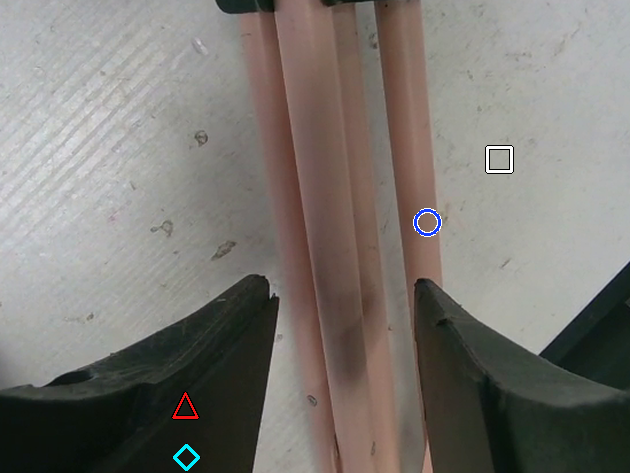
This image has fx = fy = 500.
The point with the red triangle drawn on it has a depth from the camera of seventy-nine millimetres.
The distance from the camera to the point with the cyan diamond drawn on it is eighty millimetres.
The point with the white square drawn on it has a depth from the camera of two hundred twenty millimetres.
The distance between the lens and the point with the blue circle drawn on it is one hundred seventy-nine millimetres.
